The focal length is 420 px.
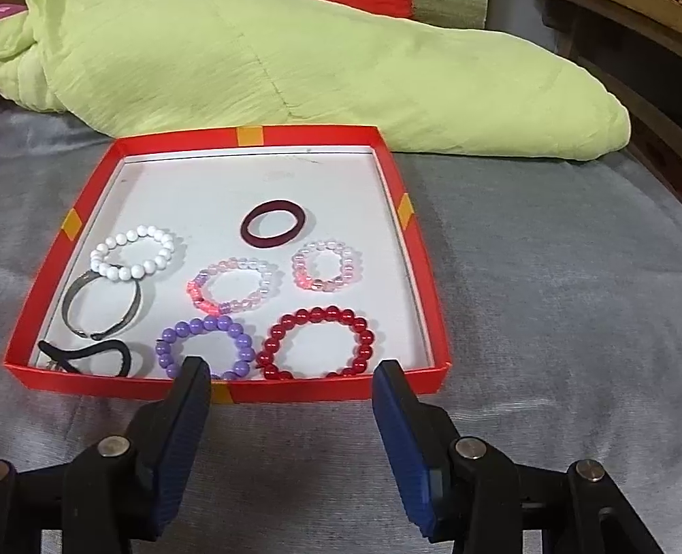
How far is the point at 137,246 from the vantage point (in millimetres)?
302

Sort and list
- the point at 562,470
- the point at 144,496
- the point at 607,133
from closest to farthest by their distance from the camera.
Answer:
the point at 144,496
the point at 562,470
the point at 607,133

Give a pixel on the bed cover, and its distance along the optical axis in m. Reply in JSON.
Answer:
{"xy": [553, 323], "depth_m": 0.280}

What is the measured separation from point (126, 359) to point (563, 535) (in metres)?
0.235

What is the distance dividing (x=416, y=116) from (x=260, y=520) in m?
0.375

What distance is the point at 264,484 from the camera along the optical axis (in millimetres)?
194

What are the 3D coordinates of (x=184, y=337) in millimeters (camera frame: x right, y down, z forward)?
(-97, 39, 247)

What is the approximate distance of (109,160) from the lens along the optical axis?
13.87 inches

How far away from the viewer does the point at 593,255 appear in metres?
0.336

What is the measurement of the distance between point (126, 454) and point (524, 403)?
22.9 centimetres

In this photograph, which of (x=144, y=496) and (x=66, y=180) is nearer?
(x=144, y=496)

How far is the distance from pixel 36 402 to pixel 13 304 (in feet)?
0.331

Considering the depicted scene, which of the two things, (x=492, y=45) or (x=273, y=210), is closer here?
(x=273, y=210)

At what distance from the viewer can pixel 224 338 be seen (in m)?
0.250

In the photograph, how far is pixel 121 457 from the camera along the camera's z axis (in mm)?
69

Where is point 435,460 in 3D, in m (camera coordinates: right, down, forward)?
(0.020, 0.037, 0.077)

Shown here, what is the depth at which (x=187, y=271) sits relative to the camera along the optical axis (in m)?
0.285

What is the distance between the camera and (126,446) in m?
0.072
